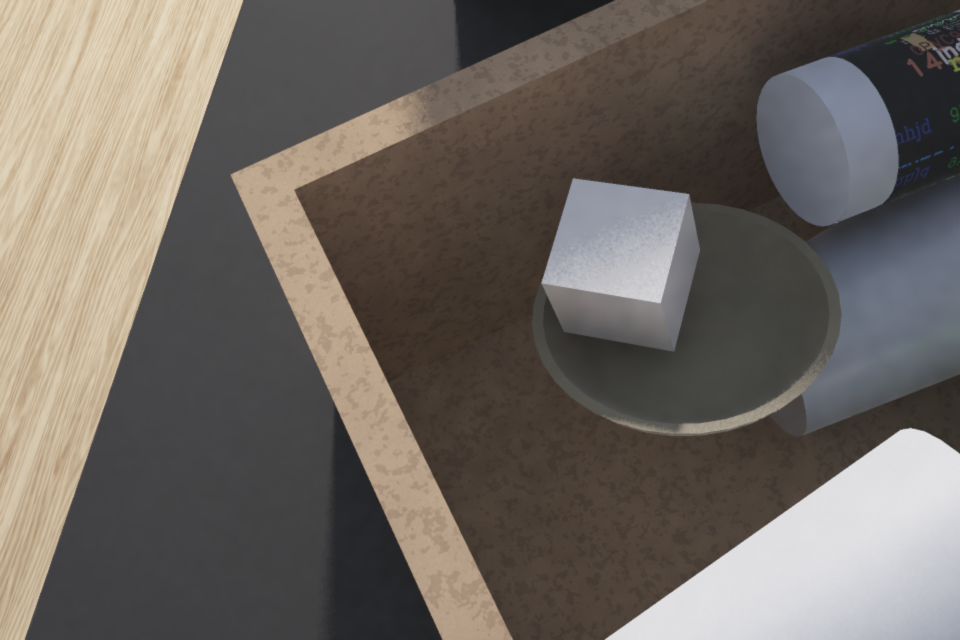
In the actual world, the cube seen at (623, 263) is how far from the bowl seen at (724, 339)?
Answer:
about 4.8 cm
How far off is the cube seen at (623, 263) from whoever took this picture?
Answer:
about 31.3 cm
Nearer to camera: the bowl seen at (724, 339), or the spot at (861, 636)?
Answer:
the spot at (861, 636)
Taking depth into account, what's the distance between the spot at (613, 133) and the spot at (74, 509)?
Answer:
about 21.8 cm
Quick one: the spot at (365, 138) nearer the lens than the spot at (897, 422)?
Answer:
yes
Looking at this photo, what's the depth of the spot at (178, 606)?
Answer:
about 39.5 cm
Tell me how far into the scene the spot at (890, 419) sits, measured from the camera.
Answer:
about 39.1 cm
